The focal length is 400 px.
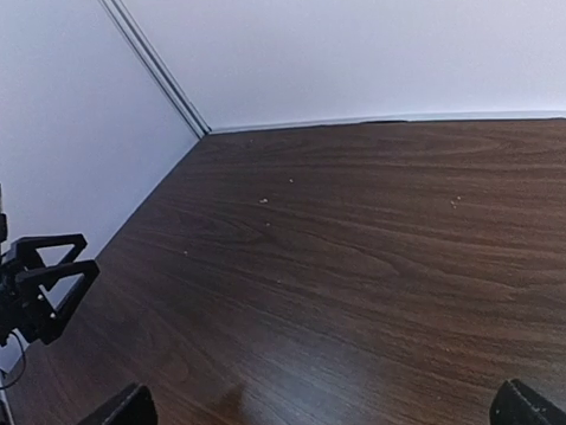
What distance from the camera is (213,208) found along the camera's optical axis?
64.0 cm

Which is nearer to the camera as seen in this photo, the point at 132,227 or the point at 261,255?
the point at 261,255

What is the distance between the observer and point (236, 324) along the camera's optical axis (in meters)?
0.433

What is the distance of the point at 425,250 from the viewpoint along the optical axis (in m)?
0.373

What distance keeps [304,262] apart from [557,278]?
26.5 cm

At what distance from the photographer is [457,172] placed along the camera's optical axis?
0.423m

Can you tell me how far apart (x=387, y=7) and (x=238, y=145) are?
405 mm

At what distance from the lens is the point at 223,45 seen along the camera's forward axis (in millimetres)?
690

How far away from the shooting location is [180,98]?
897 millimetres

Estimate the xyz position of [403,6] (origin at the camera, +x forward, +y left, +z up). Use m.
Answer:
(0.442, -0.147, 0.258)

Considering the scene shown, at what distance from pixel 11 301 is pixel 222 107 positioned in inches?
24.76

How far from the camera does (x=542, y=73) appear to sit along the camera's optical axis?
0.388 m

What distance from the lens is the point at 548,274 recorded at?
0.282m

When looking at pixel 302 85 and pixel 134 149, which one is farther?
pixel 134 149

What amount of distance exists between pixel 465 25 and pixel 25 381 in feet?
2.854

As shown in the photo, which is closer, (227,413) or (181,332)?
(227,413)

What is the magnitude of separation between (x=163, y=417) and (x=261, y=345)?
0.451 feet

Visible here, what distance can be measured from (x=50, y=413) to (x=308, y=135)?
0.602 m

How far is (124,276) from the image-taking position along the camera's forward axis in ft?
2.088

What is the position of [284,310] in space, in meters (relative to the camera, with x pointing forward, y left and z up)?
(0.413, -0.001, -0.103)

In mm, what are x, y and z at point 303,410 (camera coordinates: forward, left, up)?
(317, -15, -170)

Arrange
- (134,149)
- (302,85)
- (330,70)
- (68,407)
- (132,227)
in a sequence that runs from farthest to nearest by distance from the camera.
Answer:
(134,149), (132,227), (302,85), (330,70), (68,407)

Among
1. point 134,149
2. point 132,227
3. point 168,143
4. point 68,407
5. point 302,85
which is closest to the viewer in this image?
point 68,407
